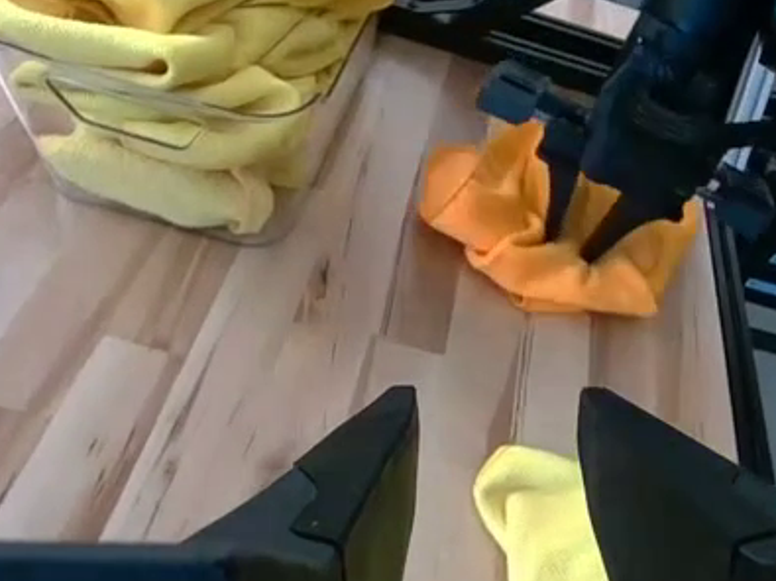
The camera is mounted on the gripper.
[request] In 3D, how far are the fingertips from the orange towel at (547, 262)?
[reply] 30.0 cm
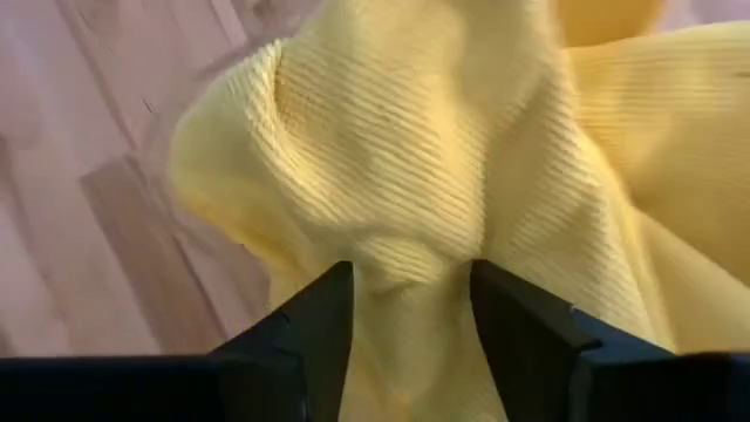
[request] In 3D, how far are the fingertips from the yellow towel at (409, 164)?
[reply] 3.5 cm
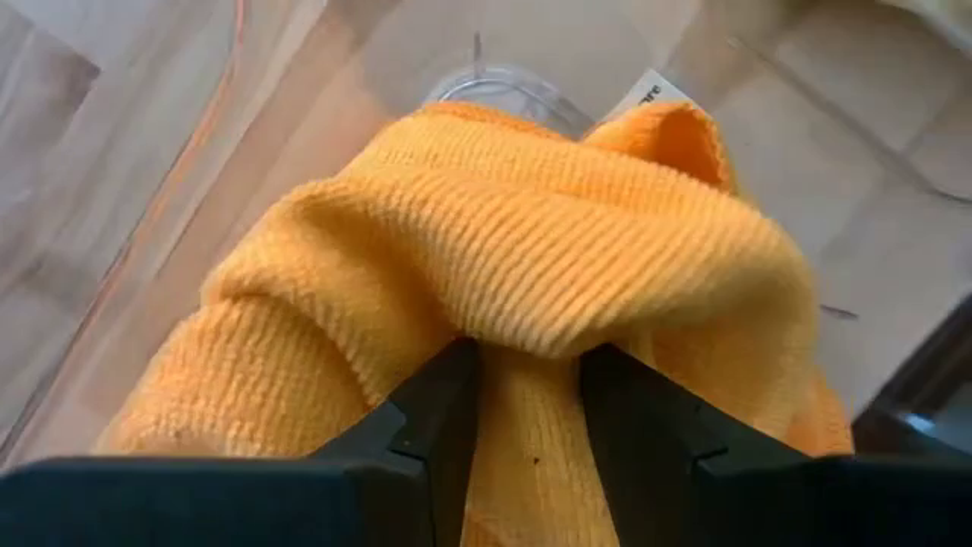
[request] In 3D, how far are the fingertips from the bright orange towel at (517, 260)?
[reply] 3.6 cm
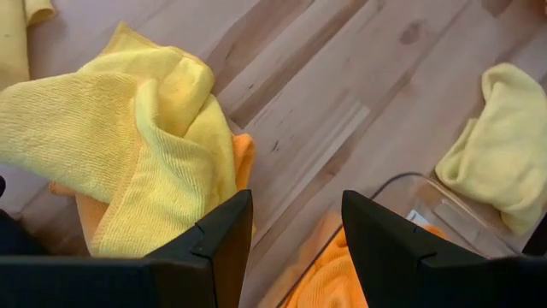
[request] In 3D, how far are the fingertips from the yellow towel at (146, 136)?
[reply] 14.3 cm
